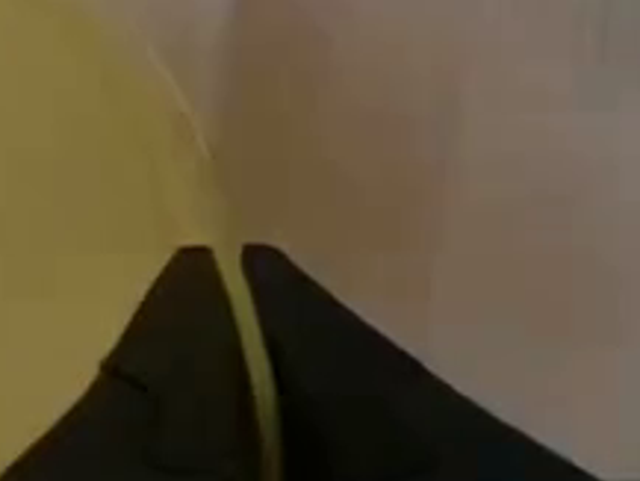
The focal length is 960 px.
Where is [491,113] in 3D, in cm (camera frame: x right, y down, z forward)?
(3.0, -2.3, 18.0)

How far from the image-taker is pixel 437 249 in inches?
7.22

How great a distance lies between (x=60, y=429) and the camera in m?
0.066

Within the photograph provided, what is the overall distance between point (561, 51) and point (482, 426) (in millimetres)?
121

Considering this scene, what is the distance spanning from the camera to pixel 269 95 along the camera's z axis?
17.7 cm

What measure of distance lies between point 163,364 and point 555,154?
12.1 cm

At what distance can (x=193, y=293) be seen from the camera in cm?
9.4

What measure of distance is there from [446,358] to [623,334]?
3.2 centimetres

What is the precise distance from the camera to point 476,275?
18.4cm

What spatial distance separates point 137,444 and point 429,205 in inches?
4.84

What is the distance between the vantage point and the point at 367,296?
7.25 inches

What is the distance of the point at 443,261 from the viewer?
18.4 cm

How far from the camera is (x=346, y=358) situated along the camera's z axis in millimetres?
81

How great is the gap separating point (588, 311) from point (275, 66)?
7.2cm

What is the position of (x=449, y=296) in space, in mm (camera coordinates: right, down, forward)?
(23, 10, 185)

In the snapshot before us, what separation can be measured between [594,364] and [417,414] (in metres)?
0.124

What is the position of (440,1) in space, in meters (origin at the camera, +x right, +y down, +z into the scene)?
(0.021, -0.044, 0.176)

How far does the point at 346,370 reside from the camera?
0.258 ft
